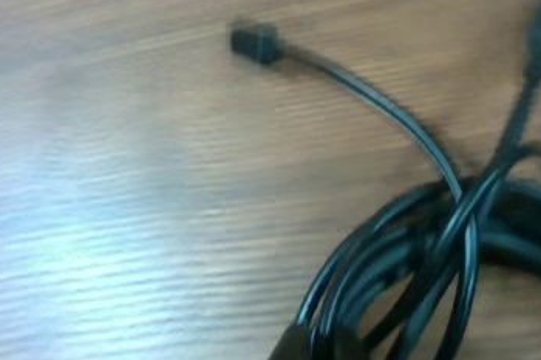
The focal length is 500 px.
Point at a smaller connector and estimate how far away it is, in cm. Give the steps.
Pixel: (254, 39)
Opposite edges: (231, 43), (280, 43)
Apparent size = 280 - 231 = 49 px
True size: about 1.5 cm
Distance from the camera = focal length * true size / apparent size = 500 * 1.5 / 49 = 15.3 cm
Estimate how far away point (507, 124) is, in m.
0.131
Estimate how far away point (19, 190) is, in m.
0.146
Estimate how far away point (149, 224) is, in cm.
13.8
